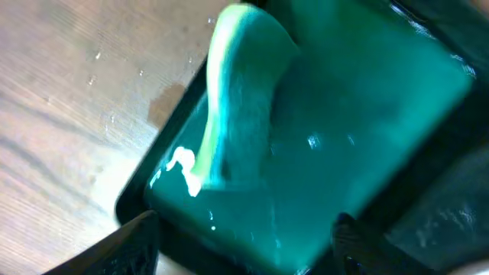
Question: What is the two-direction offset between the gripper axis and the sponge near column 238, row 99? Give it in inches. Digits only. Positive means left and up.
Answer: (+0.2, +1.0)

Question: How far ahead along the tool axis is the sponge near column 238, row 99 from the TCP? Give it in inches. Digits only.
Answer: 3.2

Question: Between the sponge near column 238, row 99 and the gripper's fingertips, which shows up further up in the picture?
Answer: the sponge near column 238, row 99

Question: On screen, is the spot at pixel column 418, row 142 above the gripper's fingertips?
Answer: yes

